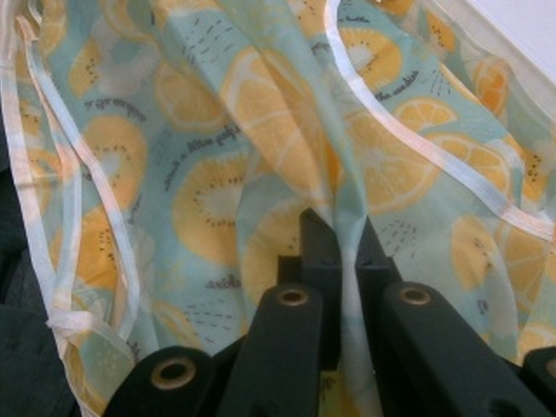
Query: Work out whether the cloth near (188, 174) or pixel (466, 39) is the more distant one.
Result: pixel (466, 39)
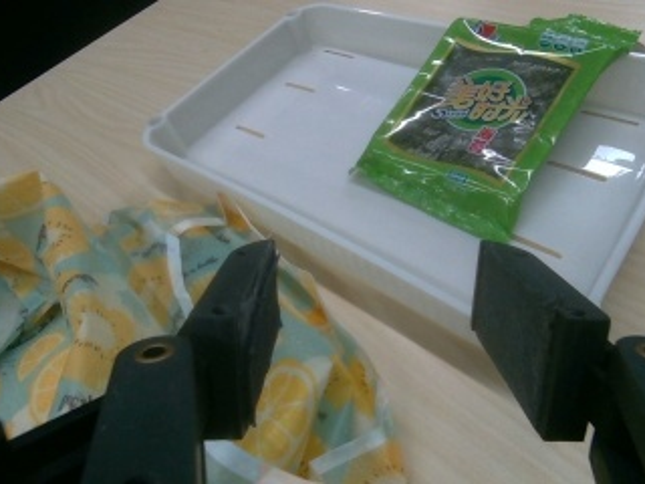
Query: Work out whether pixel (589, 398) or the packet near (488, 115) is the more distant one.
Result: the packet near (488, 115)
